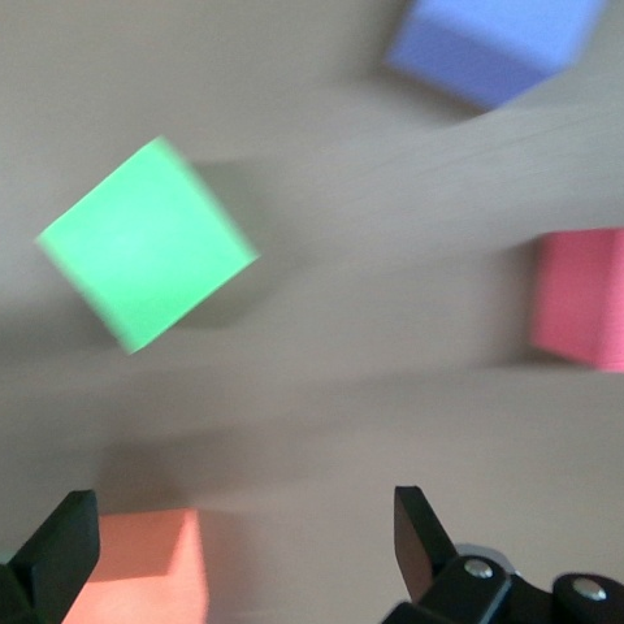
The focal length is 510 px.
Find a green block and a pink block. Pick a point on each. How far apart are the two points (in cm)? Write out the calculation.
Green block: at (148, 243), depth ≈ 20.3 cm
Pink block: at (612, 306), depth ≈ 21.3 cm
Offset in the image plane ≈ 19.7 cm
Depth offset = 21.3 - 20.3 = 1.0 cm
Total distance = √(offset in the image plane² + depth offset²) = √(19.7² + 1.0²) = 19.7 cm
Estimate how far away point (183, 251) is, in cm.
20.4
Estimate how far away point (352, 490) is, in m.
0.28
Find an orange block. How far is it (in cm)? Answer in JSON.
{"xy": [148, 577], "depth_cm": 21.7}
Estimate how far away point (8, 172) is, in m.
0.26
